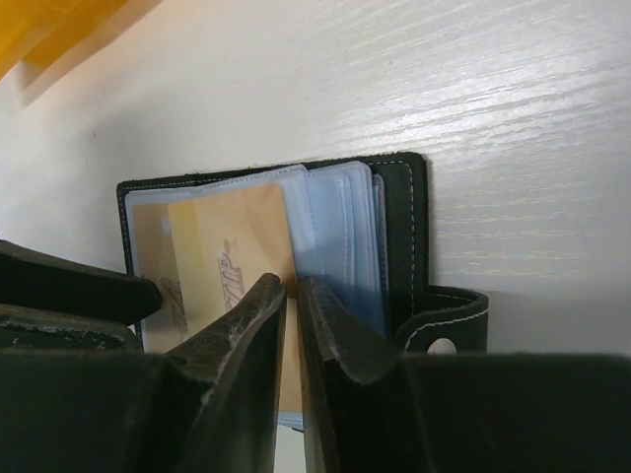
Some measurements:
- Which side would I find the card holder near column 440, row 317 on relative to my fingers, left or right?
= right
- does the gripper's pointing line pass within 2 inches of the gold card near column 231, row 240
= Yes
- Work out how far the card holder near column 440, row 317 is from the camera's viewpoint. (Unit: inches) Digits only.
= 4.0
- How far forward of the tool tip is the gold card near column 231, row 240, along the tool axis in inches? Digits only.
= 0.9
